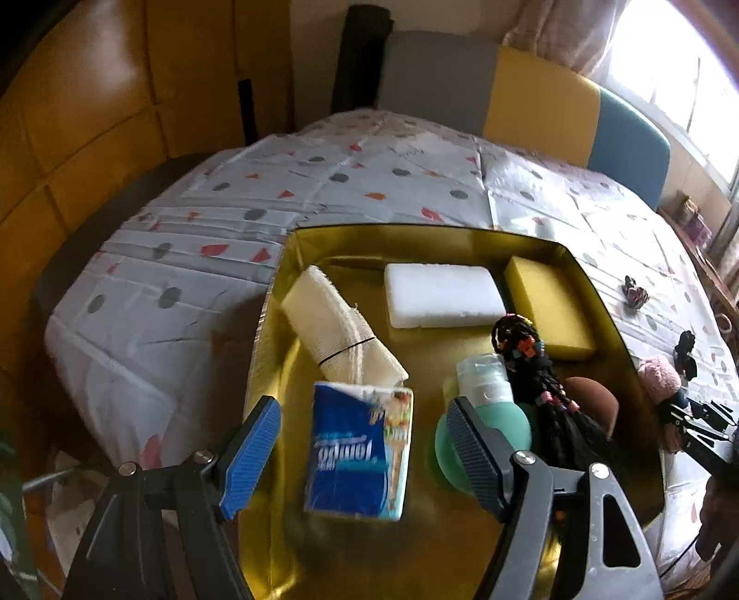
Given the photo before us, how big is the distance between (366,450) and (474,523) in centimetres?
9.8

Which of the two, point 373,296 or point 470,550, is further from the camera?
point 373,296

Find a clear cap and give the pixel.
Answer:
(483, 377)

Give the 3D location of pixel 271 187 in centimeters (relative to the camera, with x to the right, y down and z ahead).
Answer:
(-13.8, -20.4, 37.7)

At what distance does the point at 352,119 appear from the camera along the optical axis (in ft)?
2.081

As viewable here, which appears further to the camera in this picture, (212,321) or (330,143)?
(330,143)

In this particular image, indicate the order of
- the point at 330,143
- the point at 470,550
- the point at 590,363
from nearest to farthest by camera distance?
1. the point at 470,550
2. the point at 590,363
3. the point at 330,143

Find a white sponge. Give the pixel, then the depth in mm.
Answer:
(443, 295), 218 mm

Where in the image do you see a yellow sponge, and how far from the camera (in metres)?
(547, 306), 0.206 metres

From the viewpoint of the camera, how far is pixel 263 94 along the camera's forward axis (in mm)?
835

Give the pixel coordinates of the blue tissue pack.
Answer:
(358,450)

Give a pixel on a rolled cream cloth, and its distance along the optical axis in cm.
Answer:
[342,334], 19.1 cm

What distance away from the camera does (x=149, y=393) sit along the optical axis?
184mm

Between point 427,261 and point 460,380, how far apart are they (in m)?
0.127

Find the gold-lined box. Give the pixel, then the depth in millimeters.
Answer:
(596,295), 195 millimeters

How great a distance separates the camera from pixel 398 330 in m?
0.229

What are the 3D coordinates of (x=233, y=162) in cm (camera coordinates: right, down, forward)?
(-25.7, -31.6, 45.6)

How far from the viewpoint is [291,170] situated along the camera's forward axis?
1.354 feet

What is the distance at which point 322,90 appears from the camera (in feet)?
3.277

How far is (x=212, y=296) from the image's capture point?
249mm

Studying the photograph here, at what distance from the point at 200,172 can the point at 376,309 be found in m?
0.488

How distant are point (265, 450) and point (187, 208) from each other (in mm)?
418

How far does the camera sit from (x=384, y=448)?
0.135m
